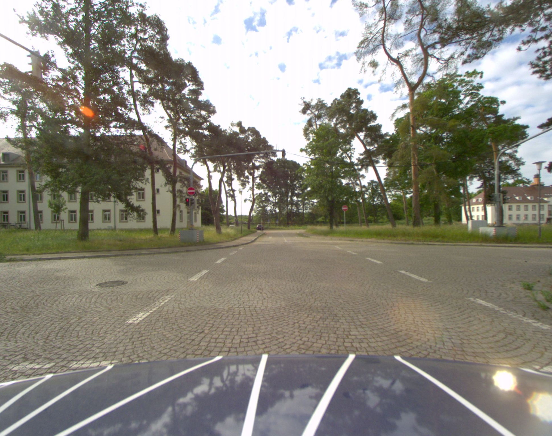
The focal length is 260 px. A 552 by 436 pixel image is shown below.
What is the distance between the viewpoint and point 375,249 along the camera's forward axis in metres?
15.9

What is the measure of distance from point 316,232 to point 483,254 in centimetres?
2303

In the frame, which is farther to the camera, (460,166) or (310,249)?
(460,166)

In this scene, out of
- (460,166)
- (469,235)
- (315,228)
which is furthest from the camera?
(315,228)

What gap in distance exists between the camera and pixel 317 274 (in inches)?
321

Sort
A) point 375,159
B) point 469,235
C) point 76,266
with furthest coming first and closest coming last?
point 375,159, point 469,235, point 76,266

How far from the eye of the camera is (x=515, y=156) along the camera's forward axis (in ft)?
156

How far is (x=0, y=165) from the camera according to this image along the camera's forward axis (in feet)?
137

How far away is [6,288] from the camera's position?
679 centimetres

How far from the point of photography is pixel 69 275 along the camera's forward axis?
27.3ft

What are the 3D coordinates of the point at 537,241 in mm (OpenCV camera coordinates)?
(17116, 1573, 17663)

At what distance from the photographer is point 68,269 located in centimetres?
949

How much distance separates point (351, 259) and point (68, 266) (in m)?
12.0

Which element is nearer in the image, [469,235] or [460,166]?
[469,235]

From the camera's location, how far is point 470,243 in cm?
1864

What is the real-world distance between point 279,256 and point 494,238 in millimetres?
16136

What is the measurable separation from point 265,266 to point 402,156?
20.5m

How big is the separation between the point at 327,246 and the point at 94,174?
1472 centimetres

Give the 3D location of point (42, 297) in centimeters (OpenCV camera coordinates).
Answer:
(-560, 190, 589)

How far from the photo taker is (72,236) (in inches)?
832

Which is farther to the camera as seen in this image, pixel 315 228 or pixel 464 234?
pixel 315 228

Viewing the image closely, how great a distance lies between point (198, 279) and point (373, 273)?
5438mm

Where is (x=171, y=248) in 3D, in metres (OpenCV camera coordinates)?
(-6.83, 1.97, 16.38)
